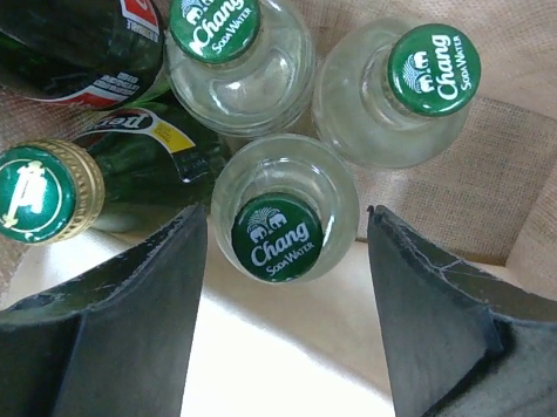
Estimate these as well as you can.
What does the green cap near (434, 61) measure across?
The estimated width of the green cap near (434, 61) is 26 millimeters.
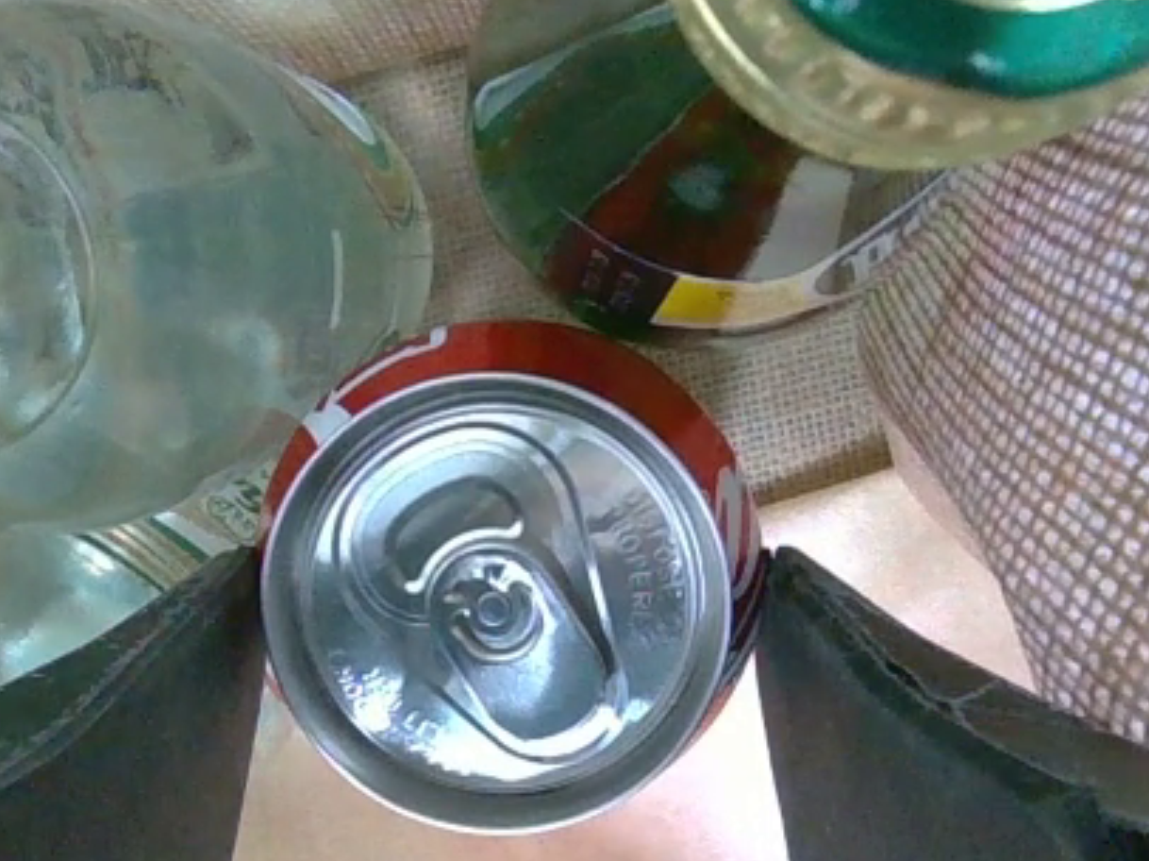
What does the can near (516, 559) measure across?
The estimated width of the can near (516, 559) is 61 millimeters.
